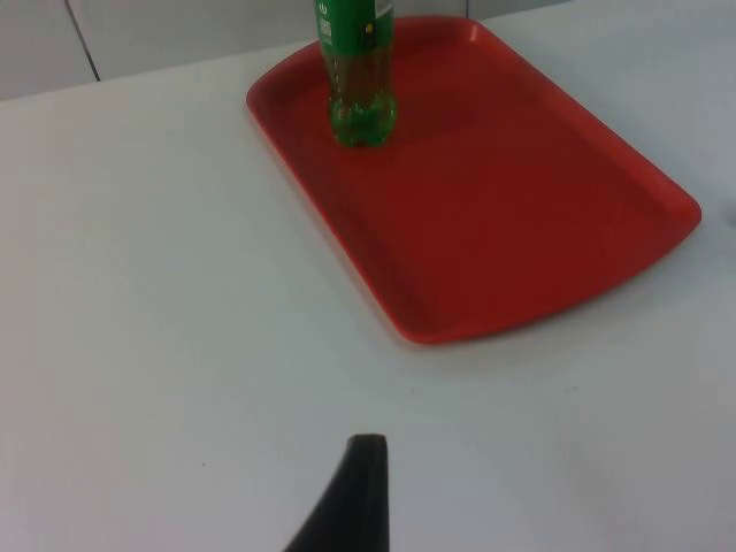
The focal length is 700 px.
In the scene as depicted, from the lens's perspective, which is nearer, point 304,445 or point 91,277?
point 304,445

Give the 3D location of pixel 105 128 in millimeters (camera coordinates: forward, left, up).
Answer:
(669, 252, 151)

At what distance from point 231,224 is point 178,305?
8.8cm

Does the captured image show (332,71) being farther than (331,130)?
No

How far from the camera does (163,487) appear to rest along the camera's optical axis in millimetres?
431

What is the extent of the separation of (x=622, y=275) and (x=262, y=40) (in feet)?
1.468

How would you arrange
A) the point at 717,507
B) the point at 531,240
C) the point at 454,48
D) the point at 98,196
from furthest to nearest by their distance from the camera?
the point at 454,48
the point at 98,196
the point at 531,240
the point at 717,507

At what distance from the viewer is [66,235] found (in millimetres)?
577

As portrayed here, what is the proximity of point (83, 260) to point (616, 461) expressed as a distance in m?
0.416

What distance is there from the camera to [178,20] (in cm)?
69.3

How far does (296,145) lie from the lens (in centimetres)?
63.2

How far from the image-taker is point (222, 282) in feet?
1.757

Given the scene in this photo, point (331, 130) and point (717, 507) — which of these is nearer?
point (717, 507)

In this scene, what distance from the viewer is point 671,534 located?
39.8 cm

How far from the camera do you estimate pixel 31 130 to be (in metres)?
0.672

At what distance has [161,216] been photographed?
586mm

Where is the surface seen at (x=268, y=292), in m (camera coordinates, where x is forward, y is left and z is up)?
(0.527, 0.078, -0.003)

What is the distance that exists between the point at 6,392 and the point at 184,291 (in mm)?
136

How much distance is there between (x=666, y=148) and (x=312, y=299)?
33.7 centimetres

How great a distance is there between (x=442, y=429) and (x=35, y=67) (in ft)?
1.753

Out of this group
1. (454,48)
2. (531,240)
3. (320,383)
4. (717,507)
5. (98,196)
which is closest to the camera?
(717,507)

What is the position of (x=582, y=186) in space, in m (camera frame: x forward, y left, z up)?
(0.581, -0.172, 0.083)

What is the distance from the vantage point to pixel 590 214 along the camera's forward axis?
0.561 meters
